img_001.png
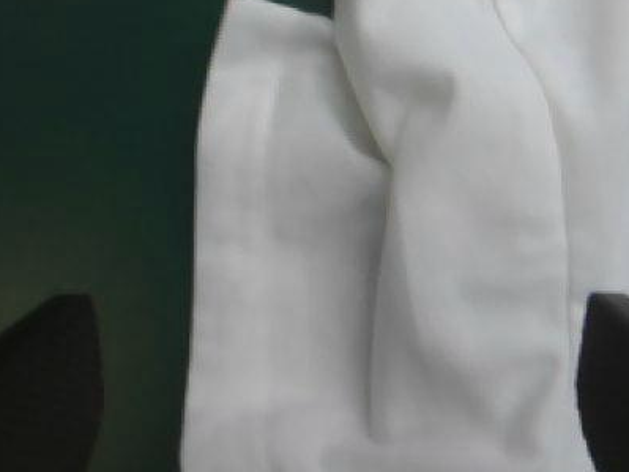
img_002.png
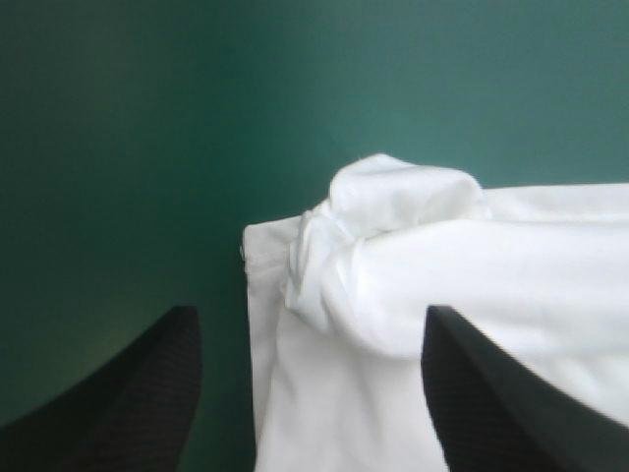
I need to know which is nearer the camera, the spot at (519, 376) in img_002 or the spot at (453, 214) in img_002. The spot at (519, 376) in img_002
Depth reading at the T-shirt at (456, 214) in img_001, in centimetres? ~20.0cm
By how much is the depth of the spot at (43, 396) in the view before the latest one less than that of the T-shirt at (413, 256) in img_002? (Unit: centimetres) 13.4cm
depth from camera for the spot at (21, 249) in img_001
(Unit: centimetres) ~23.4cm
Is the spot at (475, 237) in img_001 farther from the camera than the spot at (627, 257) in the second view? No
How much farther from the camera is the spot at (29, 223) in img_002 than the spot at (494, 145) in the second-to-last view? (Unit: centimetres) 4.9cm
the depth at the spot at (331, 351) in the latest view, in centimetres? ~23.5cm
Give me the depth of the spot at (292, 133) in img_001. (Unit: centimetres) ~22.3cm
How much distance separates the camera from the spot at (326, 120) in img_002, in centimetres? ~24.6cm
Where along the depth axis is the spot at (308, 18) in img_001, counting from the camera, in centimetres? ~22.5cm
